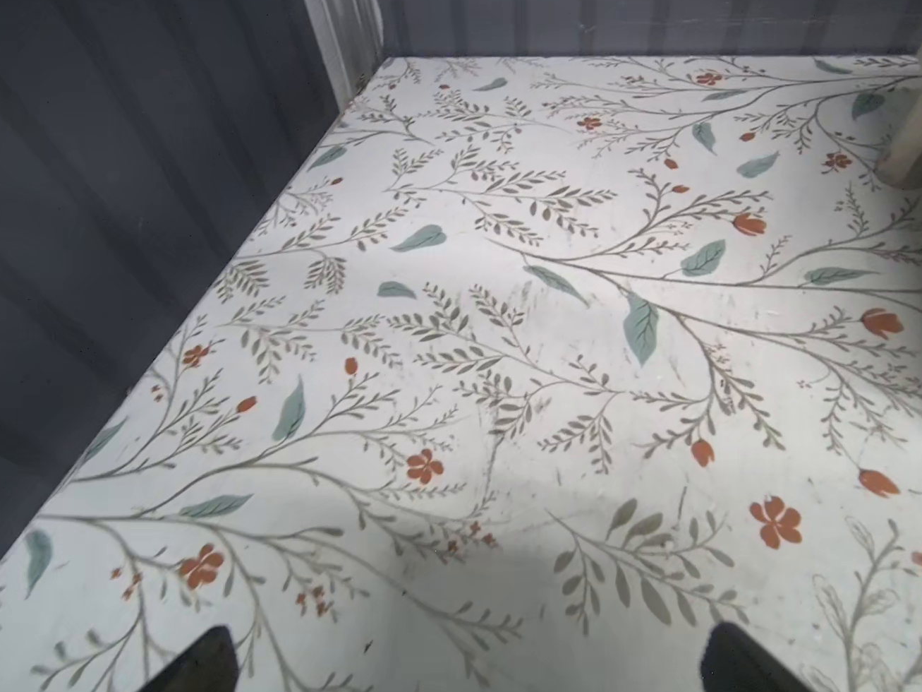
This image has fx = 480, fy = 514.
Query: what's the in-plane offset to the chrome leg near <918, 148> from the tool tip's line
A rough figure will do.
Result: 22 centimetres right, 8 centimetres up
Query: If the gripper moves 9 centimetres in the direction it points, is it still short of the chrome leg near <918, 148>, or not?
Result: yep
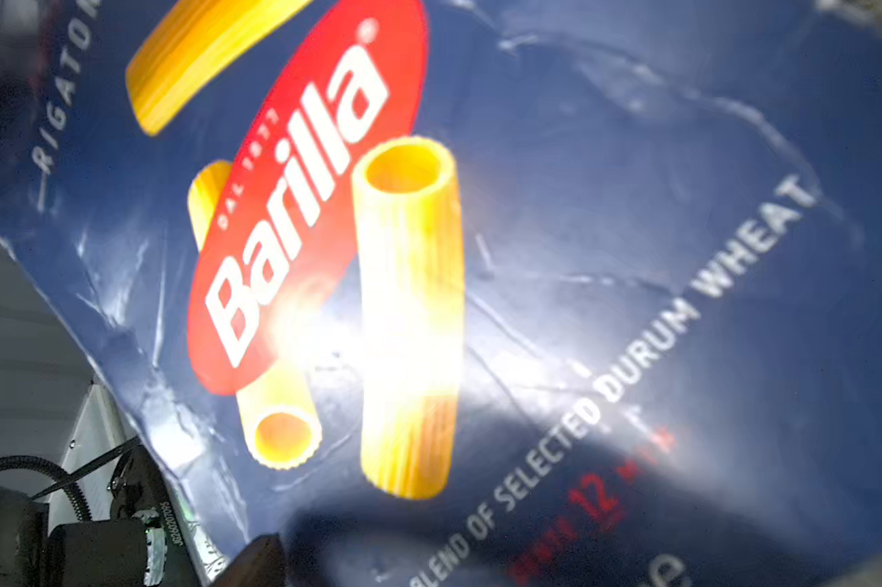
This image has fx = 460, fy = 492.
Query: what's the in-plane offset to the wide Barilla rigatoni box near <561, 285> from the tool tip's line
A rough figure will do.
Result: 2 centimetres right, 6 centimetres up
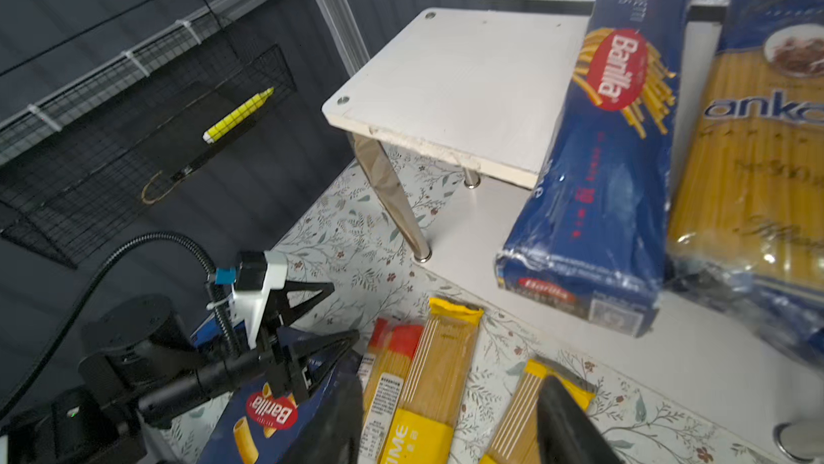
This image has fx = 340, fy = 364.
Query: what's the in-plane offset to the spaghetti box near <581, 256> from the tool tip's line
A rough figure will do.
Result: 6 centimetres right, 0 centimetres up
